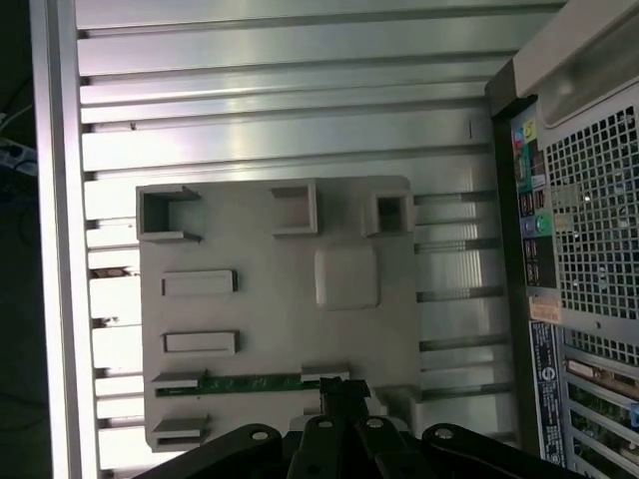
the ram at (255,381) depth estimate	29.9 centimeters
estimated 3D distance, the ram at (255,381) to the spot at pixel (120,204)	17.8 centimeters
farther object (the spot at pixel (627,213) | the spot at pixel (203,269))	the spot at pixel (203,269)
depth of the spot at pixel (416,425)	27.8 centimeters
